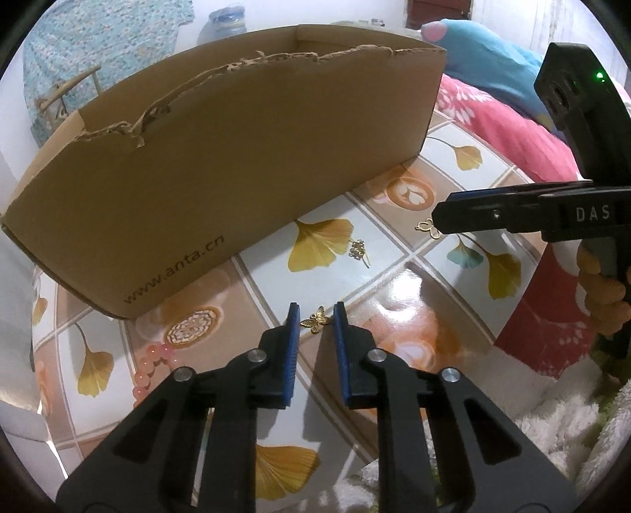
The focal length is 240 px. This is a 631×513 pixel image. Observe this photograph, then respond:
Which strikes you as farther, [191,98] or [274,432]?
[274,432]

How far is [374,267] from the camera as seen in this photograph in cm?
14.5

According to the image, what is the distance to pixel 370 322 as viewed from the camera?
0.126m

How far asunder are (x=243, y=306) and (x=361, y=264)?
7.5 cm

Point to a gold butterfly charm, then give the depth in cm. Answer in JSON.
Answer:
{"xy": [315, 321], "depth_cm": 12.8}

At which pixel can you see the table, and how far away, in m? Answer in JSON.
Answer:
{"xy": [394, 276], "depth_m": 0.142}

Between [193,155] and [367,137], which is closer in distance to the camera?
[193,155]

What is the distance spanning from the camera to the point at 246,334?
0.124m

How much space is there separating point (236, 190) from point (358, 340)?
91 mm

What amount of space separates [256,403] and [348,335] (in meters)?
0.045

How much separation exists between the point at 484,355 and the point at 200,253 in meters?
0.179

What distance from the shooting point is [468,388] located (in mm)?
57

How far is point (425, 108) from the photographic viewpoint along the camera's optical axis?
163 millimetres

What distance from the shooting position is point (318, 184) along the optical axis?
155mm

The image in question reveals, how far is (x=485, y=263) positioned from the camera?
0.144m

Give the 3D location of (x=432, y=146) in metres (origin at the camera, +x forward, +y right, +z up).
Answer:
(0.220, 0.123, 0.111)

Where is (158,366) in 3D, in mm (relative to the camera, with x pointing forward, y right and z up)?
(109, -94, -68)

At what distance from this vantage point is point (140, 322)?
124 millimetres

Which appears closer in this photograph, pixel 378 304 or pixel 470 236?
pixel 378 304
